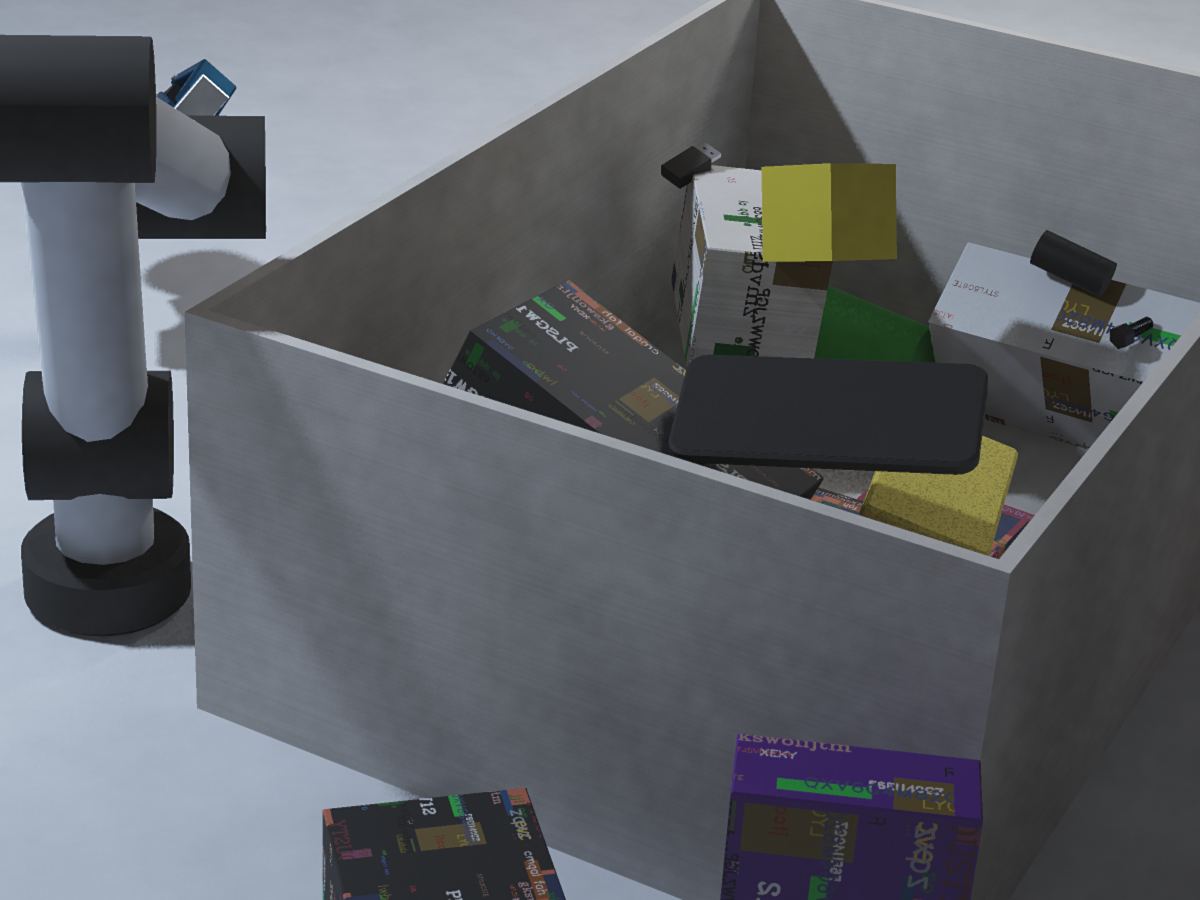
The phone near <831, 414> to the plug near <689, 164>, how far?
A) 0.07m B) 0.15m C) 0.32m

C)

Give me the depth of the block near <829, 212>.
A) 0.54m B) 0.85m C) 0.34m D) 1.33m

D)

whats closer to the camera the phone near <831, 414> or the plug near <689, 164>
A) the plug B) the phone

B)

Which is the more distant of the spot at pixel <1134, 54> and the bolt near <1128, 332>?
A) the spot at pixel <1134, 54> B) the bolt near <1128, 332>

A)

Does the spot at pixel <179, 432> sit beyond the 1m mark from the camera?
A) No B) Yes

B)

